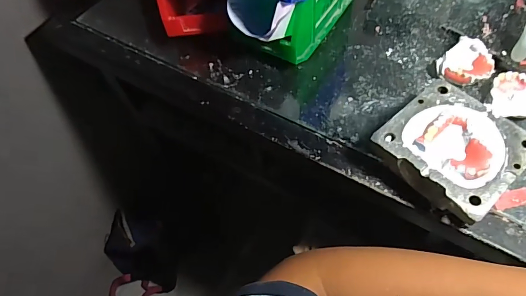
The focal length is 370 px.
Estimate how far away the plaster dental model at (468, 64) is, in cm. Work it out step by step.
Endpoints: (436, 62), (494, 62)
Actual size: about 7.2 cm
Size in pixels = 494 - 436 = 58 px
Depth = focal length * actual size / size in pixels = 370 * 7.2 / 58 = 45.9 cm
